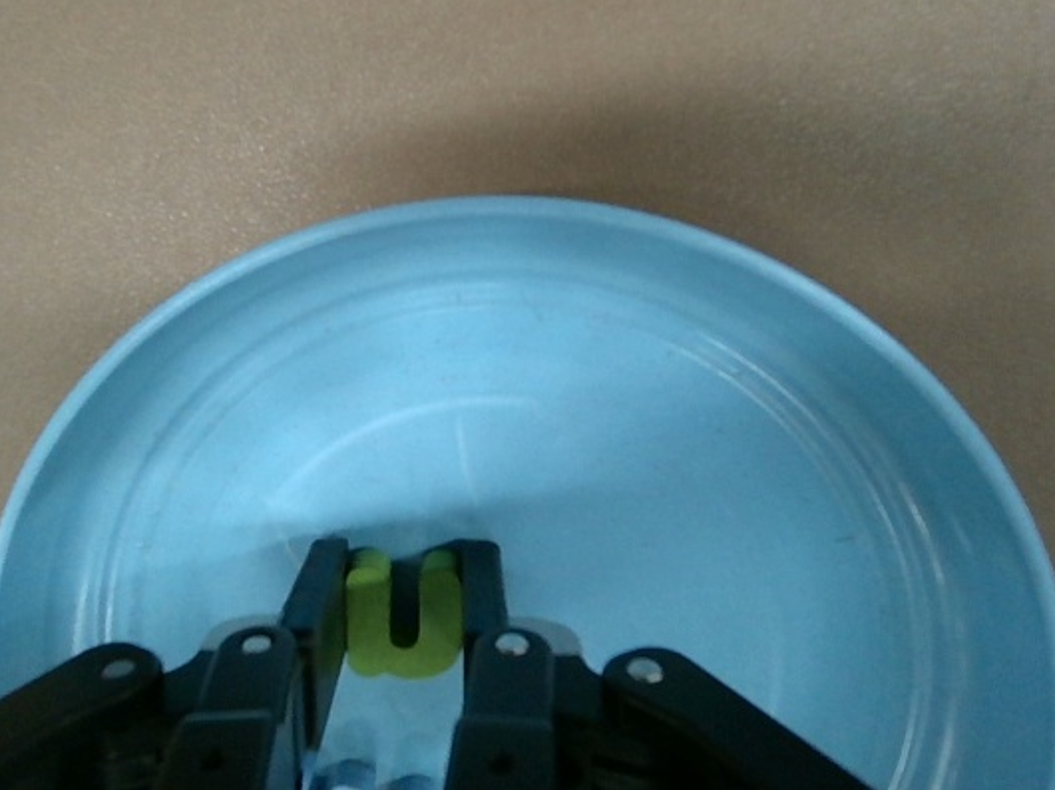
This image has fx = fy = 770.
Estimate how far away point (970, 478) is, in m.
0.13
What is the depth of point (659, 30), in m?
0.14
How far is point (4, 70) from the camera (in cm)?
15.5
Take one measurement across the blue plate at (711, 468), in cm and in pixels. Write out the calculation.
Real size ≈ 16.9 cm
Edges: (48, 429), (1031, 524)
Size in pixels = √((1031 - 48)² + (524 - 429)²) = 988 px
